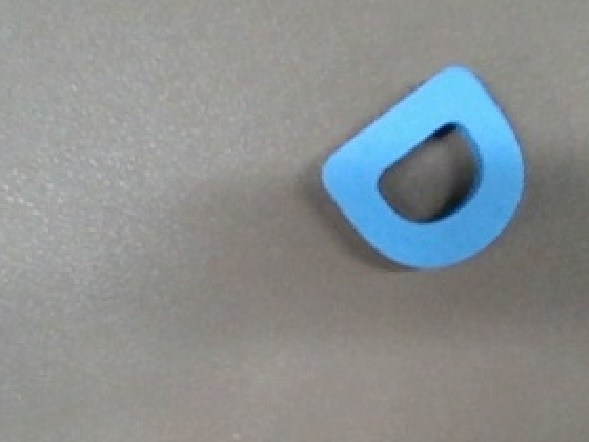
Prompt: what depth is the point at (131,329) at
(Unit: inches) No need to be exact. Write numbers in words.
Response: Six inches.

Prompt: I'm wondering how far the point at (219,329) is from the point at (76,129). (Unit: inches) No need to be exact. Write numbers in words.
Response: Two inches.

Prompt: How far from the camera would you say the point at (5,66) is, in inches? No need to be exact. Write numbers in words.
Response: Six inches.

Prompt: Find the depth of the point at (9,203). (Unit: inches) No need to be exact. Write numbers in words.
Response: Six inches.

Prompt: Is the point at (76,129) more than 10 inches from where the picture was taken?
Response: No.

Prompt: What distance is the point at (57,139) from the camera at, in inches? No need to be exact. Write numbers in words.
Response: Six inches.

